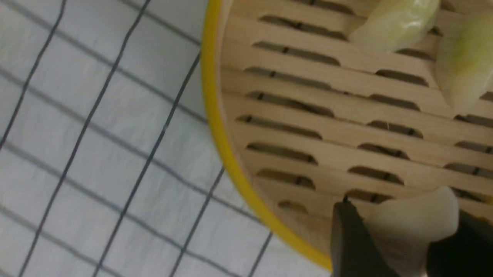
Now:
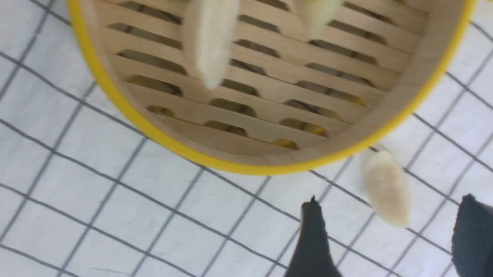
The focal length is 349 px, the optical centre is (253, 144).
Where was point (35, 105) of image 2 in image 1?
[165, 201]
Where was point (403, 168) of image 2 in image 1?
out of view
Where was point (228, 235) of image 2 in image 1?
out of view
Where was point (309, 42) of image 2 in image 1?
[455, 118]
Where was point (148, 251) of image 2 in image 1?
out of view
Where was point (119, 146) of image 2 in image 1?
[244, 239]
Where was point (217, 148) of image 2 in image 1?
hidden
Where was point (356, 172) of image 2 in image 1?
out of view
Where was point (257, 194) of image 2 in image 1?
out of view
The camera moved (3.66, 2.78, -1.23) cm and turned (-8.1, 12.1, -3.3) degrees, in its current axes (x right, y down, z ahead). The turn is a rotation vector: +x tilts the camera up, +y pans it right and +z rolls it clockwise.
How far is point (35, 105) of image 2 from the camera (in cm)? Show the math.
Same point in image 1: (165, 201)
Lens distortion: small
Without the rotation = (165, 201) rotated by (8.1, -12.1, 3.3) degrees = (81, 146)
Shift in x = 81 − 35 = 46 px
Pixels from centre = 81 − 253 = -172 px
Depth = (focal length × move right − pixels from centre × move ahead) ÷ shift = (349 × 3.66 − (-172) × (-1.23)) ÷ 46 = (1277.34 − 211.56) ÷ 46 = 1065.78 ÷ 46 = 23.2 cm
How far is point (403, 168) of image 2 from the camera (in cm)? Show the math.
Same point in image 1: out of view, so can't triangulate
Depth by eye ≈ 28.2 cm
